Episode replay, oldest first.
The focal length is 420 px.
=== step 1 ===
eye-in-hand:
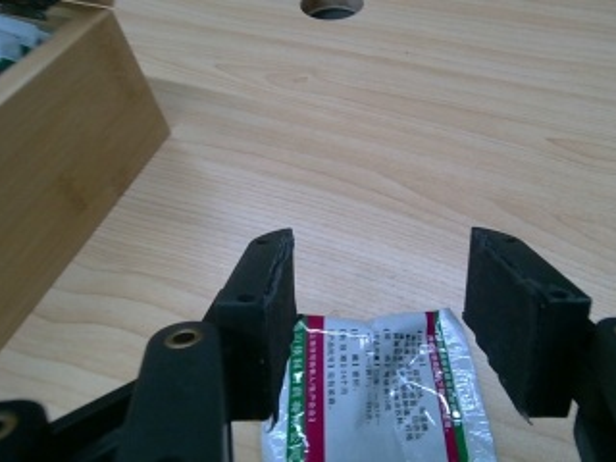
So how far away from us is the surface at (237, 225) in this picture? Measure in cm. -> 21.3
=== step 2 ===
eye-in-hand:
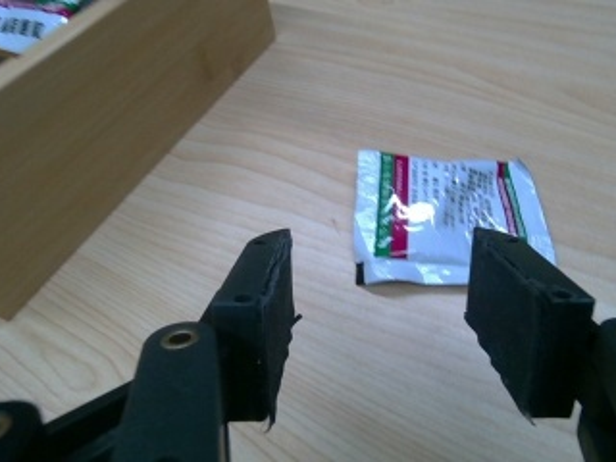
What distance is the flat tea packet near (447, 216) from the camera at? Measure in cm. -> 17.5
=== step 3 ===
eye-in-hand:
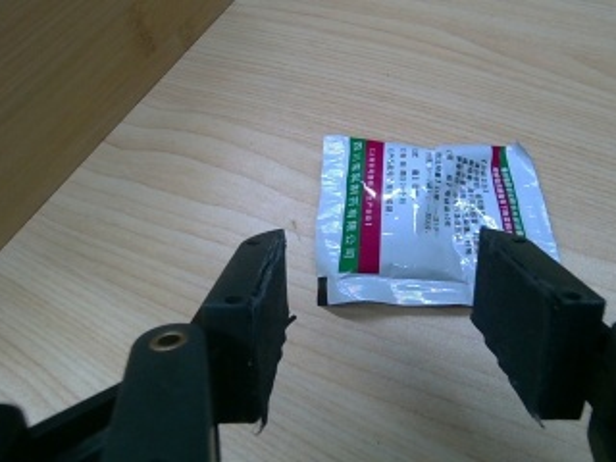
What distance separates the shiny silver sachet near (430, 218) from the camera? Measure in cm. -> 14.3
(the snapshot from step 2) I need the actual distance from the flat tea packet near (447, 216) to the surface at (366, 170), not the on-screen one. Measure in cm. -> 4.4
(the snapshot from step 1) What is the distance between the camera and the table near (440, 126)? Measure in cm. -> 24.0
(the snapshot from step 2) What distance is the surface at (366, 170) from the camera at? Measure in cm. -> 19.5
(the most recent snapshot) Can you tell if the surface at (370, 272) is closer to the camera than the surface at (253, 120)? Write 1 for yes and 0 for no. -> 1
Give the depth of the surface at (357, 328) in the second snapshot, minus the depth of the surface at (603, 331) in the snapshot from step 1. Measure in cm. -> 10.0
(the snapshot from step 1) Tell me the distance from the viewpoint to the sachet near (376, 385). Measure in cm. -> 15.3
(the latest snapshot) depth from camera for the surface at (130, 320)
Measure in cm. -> 15.3
